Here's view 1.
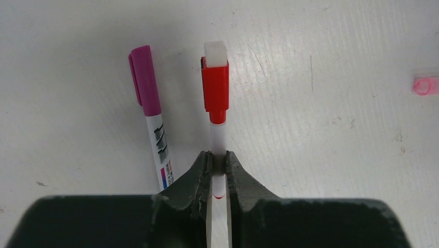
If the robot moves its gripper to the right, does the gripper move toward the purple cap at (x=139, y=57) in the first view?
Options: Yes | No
No

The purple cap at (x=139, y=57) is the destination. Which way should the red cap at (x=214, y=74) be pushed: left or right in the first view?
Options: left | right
left

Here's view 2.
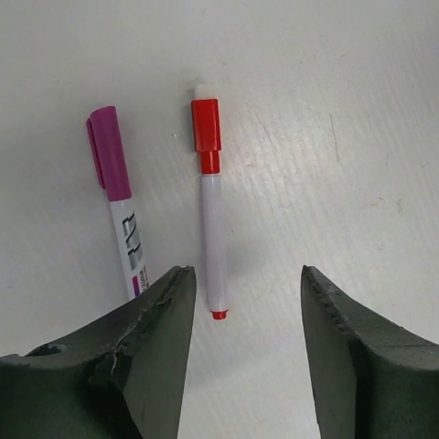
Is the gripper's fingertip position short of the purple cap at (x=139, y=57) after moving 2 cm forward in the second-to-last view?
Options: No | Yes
Yes

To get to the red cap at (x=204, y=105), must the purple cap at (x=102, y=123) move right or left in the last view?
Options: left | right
right

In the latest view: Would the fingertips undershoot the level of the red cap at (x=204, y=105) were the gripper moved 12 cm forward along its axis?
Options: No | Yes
No

